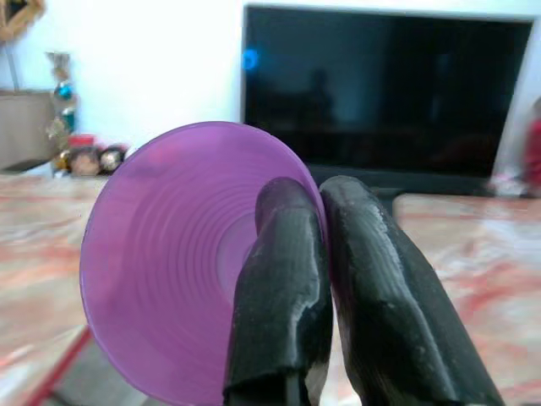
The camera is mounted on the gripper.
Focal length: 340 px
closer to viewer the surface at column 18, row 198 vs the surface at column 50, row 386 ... the surface at column 50, row 386
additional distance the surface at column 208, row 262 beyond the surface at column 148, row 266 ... 0.022m
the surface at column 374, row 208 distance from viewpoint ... 0.072m
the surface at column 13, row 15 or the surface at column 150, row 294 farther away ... the surface at column 13, row 15
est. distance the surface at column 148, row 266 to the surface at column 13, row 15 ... 1.637m
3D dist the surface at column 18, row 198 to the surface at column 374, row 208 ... 0.944m
